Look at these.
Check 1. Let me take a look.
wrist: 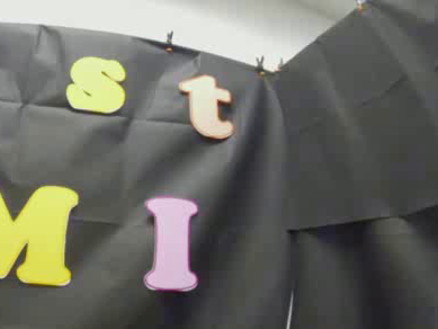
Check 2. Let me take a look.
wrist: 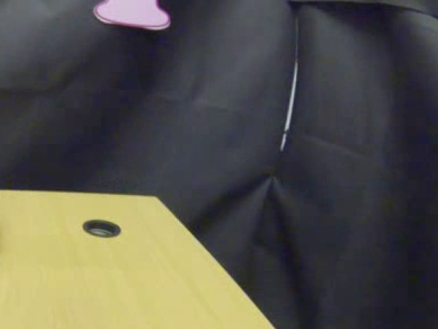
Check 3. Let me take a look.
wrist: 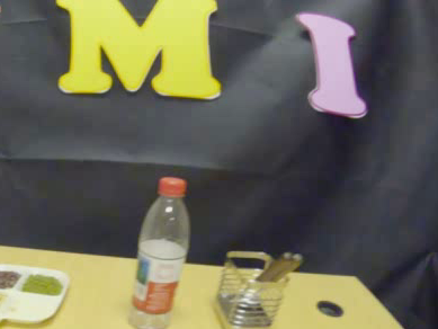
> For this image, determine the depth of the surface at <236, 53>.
Approx. 84 centimetres
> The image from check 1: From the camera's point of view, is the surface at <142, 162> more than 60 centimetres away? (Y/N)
Y
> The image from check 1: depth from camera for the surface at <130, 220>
Approx. 101 centimetres
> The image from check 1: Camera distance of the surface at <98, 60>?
Approx. 118 centimetres
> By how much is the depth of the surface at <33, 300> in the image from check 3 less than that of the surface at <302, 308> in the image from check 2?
33 centimetres
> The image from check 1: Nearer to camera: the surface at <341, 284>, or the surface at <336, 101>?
The surface at <341, 284>
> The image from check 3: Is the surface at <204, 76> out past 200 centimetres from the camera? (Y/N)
N
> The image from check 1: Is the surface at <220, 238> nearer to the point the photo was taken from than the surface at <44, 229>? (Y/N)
N
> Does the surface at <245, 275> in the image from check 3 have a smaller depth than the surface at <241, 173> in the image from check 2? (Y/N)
Y
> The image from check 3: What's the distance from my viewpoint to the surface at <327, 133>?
Approx. 90 centimetres
